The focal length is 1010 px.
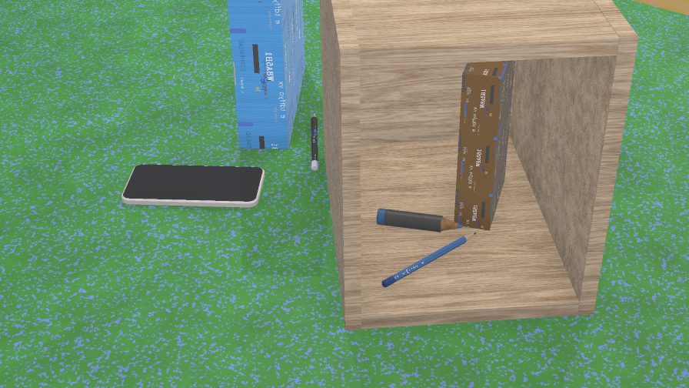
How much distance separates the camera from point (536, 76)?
3.510 feet

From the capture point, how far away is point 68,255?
1.055 m

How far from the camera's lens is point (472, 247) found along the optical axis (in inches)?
40.58

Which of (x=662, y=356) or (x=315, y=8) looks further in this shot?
(x=315, y=8)

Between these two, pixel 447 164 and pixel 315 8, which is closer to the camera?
pixel 447 164

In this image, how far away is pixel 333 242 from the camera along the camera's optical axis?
1.066 meters

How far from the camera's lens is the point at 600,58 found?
85.4 cm

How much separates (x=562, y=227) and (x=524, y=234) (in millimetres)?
56

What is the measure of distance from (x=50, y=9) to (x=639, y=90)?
35.11 inches

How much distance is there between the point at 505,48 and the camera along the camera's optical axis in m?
0.800

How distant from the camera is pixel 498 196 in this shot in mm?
1093

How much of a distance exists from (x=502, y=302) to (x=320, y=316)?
0.174 meters

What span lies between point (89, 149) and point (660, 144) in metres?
0.690

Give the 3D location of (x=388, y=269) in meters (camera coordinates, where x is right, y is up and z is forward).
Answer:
(0.044, -0.074, 1.004)

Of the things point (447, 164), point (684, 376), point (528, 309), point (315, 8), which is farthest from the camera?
point (315, 8)

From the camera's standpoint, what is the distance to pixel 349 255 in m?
0.903

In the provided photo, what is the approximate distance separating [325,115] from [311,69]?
0.973ft

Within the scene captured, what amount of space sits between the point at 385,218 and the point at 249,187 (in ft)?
0.578

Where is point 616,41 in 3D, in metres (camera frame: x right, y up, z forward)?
(0.216, 0.121, 0.805)

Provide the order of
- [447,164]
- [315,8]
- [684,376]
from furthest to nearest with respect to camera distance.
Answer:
[315,8], [447,164], [684,376]

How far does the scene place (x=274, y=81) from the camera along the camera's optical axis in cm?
117.0

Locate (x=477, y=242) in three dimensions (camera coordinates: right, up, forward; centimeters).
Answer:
(13.7, -4.9, 103.8)
